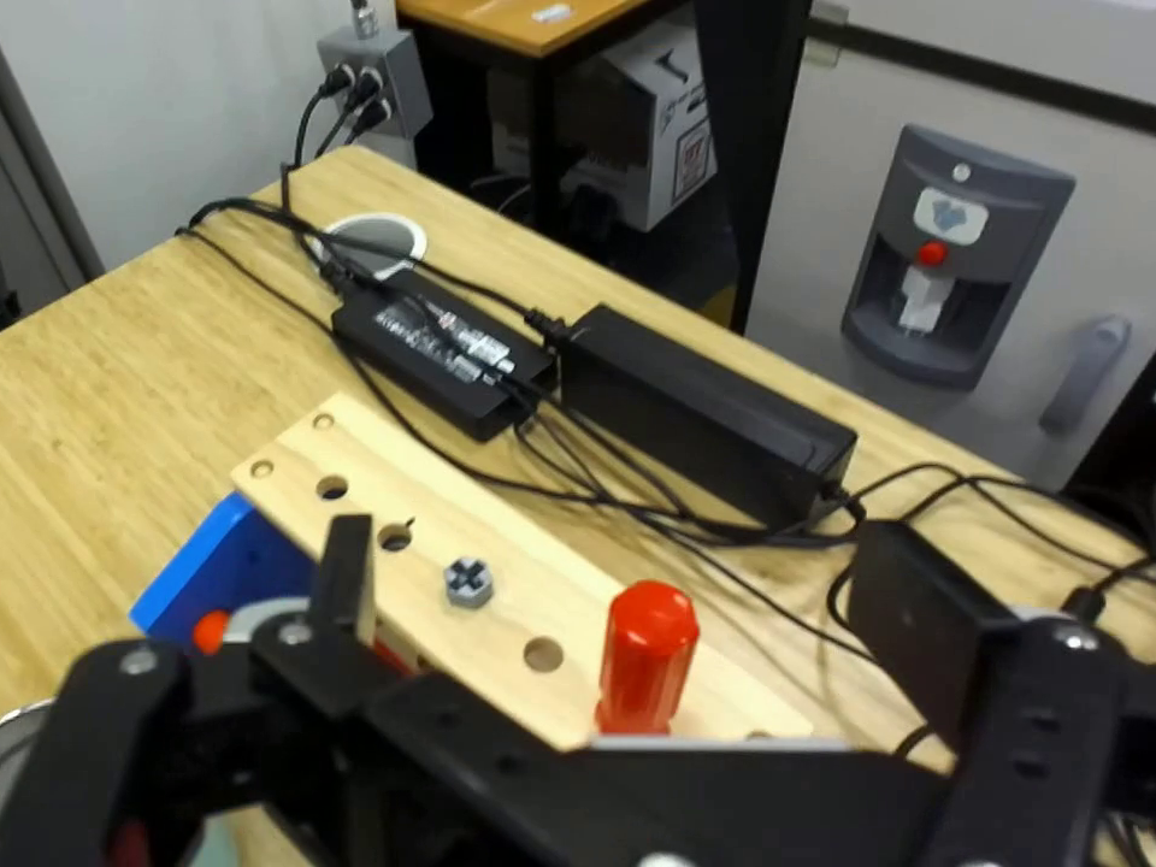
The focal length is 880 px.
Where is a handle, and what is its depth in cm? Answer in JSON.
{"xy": [1104, 341], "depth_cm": 55.8}
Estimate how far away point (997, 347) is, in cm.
62.4
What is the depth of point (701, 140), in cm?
195.0
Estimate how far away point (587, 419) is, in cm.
55.9
